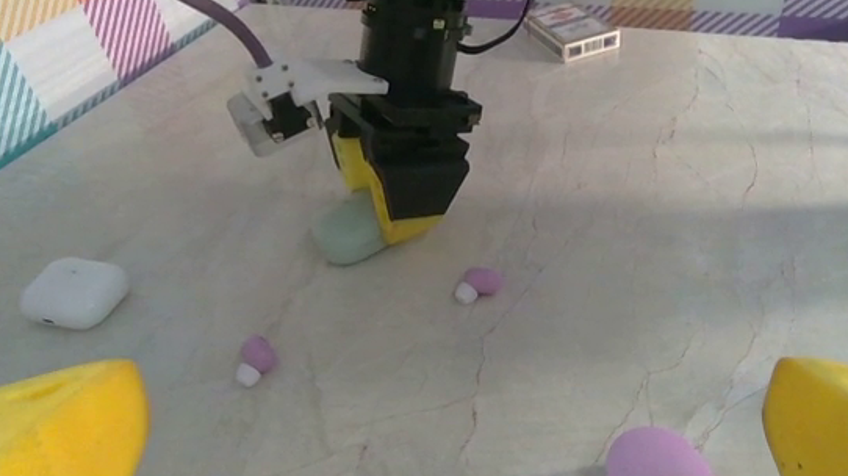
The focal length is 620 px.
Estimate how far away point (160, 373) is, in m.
0.335
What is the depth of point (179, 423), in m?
0.309
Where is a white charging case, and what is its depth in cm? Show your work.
Location: (74, 293)
Edge pixels: (29, 286), (118, 301)
Span in pixels = √((118 - 29)² + (301 - 286)²) = 90 px
Real span ≈ 5.4 cm
Distance from the camera = focal length × real span / span in pixels = 620 × 5.4 / 90 = 37.2 cm
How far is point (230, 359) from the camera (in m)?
0.338
